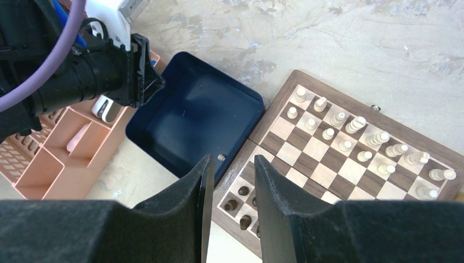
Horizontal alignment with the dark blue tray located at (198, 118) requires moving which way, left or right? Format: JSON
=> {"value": "left"}
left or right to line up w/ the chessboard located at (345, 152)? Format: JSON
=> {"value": "right"}
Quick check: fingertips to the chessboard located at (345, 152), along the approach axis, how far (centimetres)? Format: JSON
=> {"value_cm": 12.4}
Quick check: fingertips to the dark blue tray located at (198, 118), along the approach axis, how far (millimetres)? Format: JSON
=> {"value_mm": 221}
